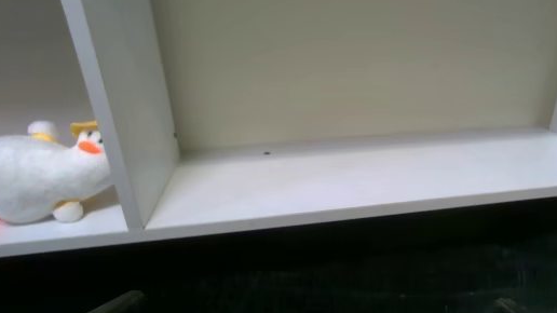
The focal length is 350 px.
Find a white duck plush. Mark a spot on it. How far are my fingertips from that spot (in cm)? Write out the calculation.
Where the fingertips would meet: at (319, 301), depth ≈ 9.9 cm
White duck plush: at (38, 176), depth ≈ 28.5 cm
Ahead = object depth - fingertip depth = 28.5 - 9.9 = 18.6 cm
Right of the fingertips ≈ -22.8 cm
Down from the fingertips ≈ -4.3 cm
Distance = √(ahead² + right² + down²) = √(18.6² + (-22.8)² + (-4.3)²) = 29.7 cm
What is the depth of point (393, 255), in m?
0.40
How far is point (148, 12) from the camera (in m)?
0.36
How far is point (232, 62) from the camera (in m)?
0.42
